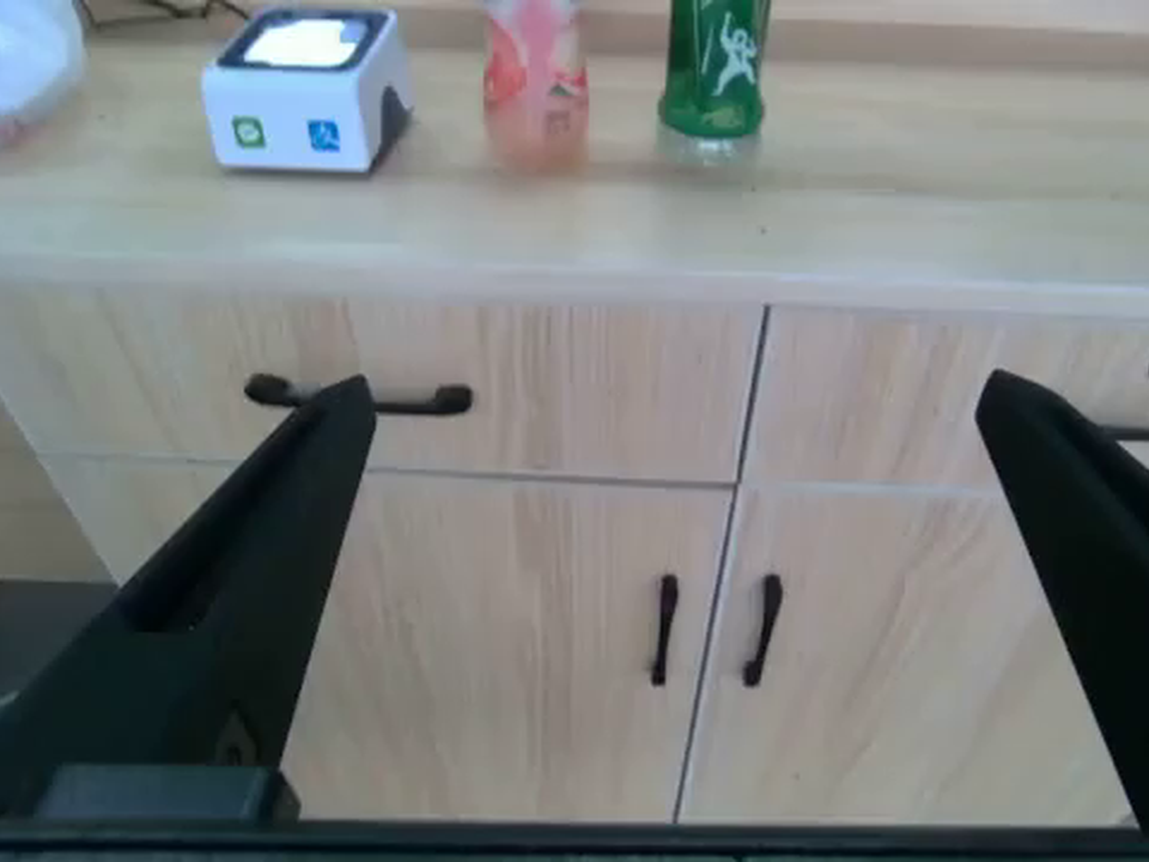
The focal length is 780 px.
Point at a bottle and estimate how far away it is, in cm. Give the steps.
Location: (709, 106)
Edges: (666, 76), (756, 83)
Span in pixels = √((756 − 666)² + (83 − 76)²) = 90 px
Actual span ≈ 5.7 cm
Distance = focal length × actual span / span in pixels = 780 × 5.7 / 90 = 49.4 cm
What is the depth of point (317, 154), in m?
0.46
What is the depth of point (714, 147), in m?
0.49
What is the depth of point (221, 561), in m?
0.08
